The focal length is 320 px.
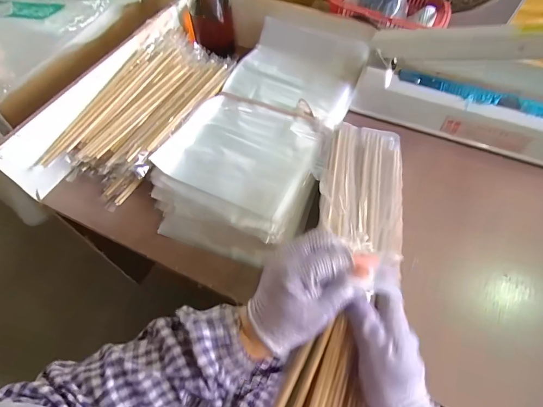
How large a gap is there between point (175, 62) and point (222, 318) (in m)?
0.471

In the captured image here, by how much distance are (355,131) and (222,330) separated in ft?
1.165

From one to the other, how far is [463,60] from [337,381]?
535 millimetres

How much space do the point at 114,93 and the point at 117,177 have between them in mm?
139

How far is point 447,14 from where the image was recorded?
0.586m

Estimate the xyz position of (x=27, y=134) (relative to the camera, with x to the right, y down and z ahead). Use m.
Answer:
(-0.343, -0.097, 0.453)

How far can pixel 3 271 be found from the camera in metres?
1.426

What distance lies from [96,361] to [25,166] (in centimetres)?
33.2

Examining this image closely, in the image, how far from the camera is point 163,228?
0.467m

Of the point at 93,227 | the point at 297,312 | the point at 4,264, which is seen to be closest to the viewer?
the point at 297,312

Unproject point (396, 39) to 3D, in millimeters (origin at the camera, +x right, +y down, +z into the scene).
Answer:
(202, -264, 521)

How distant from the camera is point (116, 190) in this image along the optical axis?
0.511 meters

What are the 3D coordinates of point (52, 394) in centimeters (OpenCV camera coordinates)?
(-17.6, 15.3, 25.9)

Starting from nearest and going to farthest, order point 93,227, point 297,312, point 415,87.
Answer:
1. point 297,312
2. point 93,227
3. point 415,87

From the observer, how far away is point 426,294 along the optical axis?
49.7cm

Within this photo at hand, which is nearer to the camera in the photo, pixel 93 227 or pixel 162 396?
pixel 162 396

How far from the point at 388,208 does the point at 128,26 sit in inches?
23.95

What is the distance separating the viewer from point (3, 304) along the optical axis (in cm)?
140.1

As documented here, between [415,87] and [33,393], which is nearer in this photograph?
[33,393]

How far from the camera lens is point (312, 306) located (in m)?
0.263

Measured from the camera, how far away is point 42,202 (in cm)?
51.0

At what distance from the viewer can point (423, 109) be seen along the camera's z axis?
542mm

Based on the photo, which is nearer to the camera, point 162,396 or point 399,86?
point 162,396
